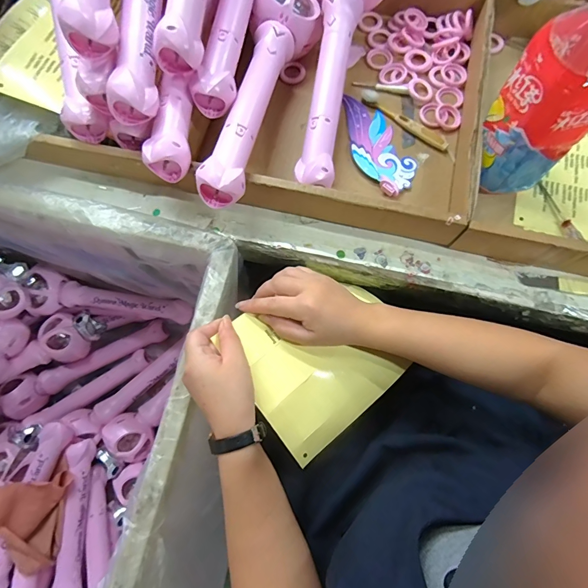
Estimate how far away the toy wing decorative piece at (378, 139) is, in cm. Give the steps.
Edges: (343, 96), (410, 188)
Actual size across the line of sight ≈ 15.1 cm
Size in pixels = √((410 - 343)² + (188 - 96)²) = 114 px
Focal length ≈ 360 px
Depth = focal length × actual size / size in pixels = 360 × 15.1 / 114 = 47.7 cm
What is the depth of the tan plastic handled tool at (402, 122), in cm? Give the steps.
Edges: (362, 93), (447, 148)
Actual size across the line of sight ≈ 13.6 cm
Size in pixels = √((447 - 362)² + (148 - 93)²) = 101 px
Depth = focal length × actual size / size in pixels = 360 × 13.6 / 101 = 48.5 cm
